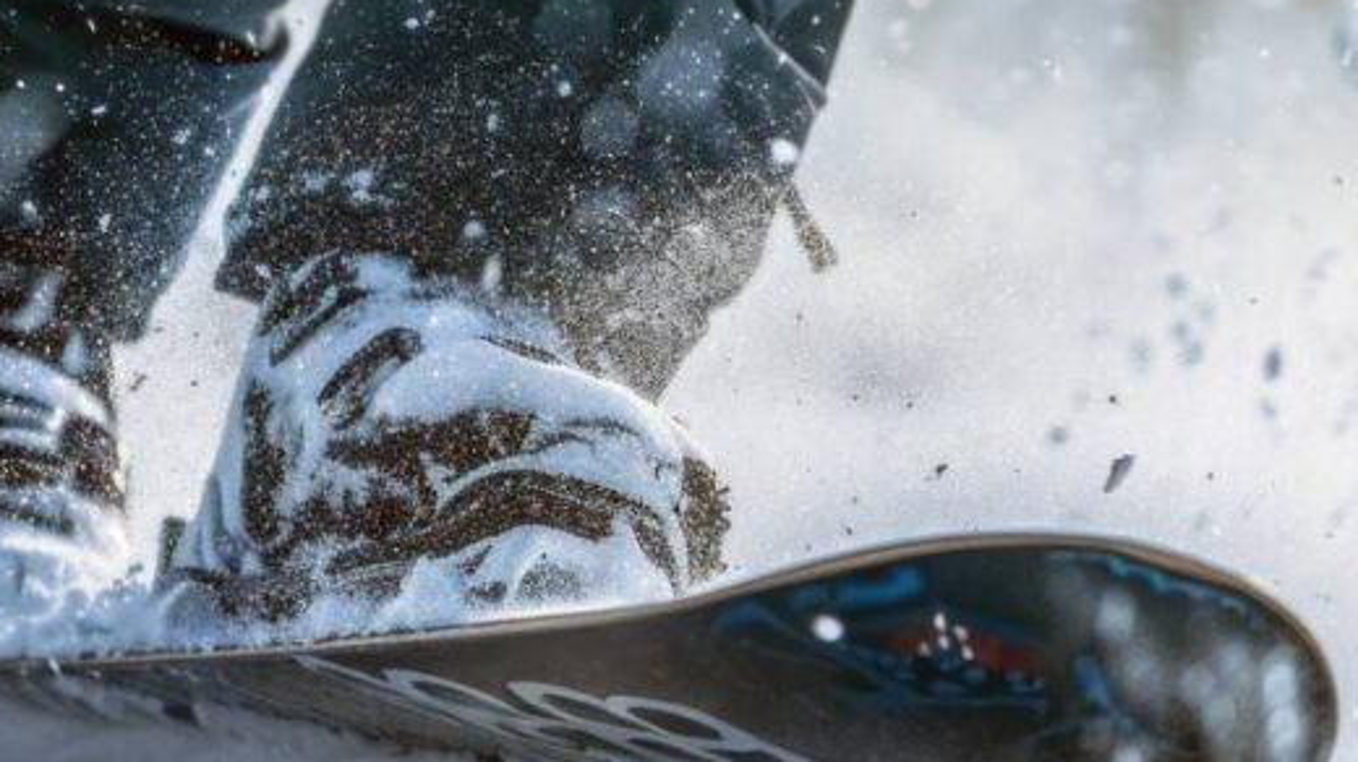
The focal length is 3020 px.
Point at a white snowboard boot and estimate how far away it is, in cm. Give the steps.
Location: (434, 463)
Endpoints: (220, 452), (722, 497)
Apparent size = sqrt((722 - 220)**2 + (497 - 452)**2) = 504 px
True size ~ 26.1 cm
Distance from the camera = focal length * true size / apparent size = 3020 * 26.1 / 504 = 156.4 cm
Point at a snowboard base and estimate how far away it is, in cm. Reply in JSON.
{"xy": [789, 708], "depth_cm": 130.6}
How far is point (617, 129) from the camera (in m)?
1.749
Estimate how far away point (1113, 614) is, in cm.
125.8
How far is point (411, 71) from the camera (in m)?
1.786
